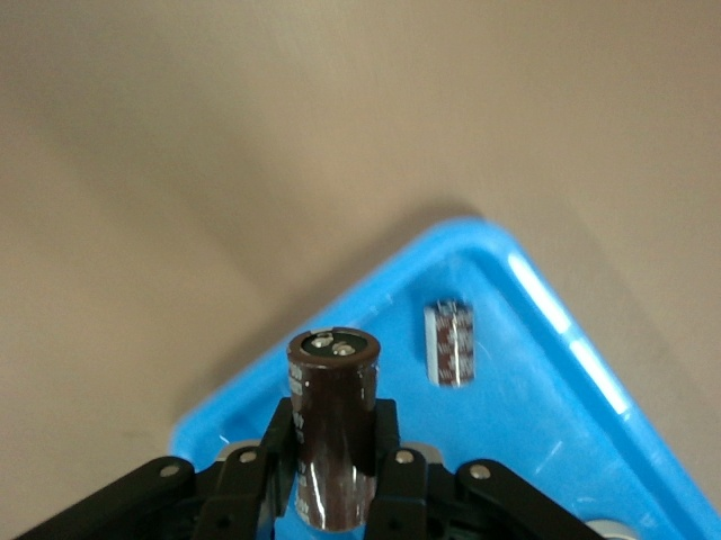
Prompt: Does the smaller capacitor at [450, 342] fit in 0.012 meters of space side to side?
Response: no

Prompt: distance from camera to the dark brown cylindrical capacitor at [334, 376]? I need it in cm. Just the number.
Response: 12.5

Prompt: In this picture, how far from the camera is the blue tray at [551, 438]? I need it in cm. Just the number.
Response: 29.2

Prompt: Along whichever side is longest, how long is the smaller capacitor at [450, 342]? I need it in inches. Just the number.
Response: 2.1

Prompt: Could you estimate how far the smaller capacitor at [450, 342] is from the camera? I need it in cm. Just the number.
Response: 25.2

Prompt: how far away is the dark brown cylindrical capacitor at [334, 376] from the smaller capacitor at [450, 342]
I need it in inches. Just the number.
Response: 5.5

